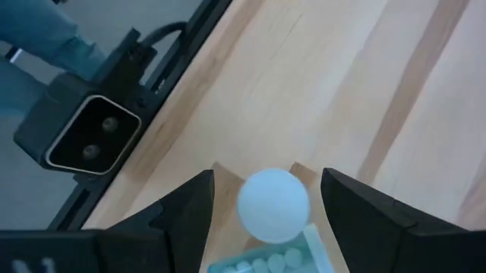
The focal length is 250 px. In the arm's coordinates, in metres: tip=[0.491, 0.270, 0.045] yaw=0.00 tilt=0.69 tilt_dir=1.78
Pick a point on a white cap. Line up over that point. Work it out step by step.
White cap: at (272, 203)
Going straight down, the gripper lands at: (269, 179)
Error right in the picture: about 0.002 m
Error up in the picture: about -0.011 m
Picture right, in the arm's axes = (cos(yaw), sin(yaw)) = (cos(0.00), sin(0.00)) = (1.000, 0.000)
Picture up, in the arm's axes = (-sin(yaw), cos(yaw)) = (0.000, 1.000)
Move = error right * picture right + error up * picture up = 0.002 * (1.000, 0.000) + (-0.011) * (0.000, 1.000) = (0.002, -0.011) m
Goal = tip + move = (0.491, 0.270) + (0.002, -0.011) = (0.493, 0.259) m
Length of the move = sqrt(0.002^2 + (-0.011)^2) = 0.011 m
Already lined up (within 0.02 m)? 0.011 < 0.02, so yes
